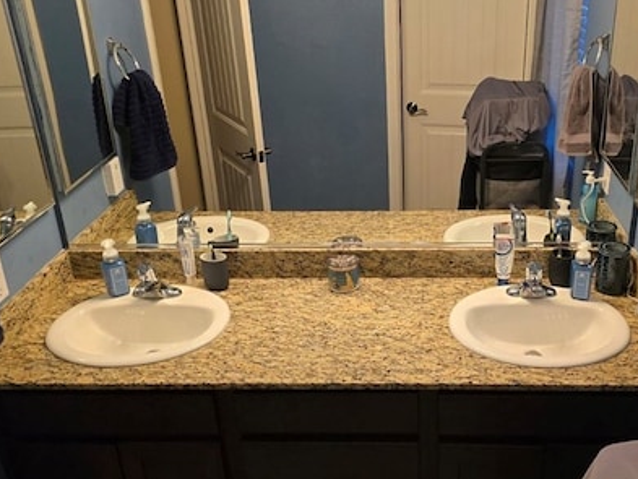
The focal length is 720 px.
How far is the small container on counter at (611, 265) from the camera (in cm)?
201.8
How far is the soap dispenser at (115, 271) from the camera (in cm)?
203.9
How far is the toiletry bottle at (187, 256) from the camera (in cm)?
211.5
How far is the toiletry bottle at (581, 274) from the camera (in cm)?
197.2
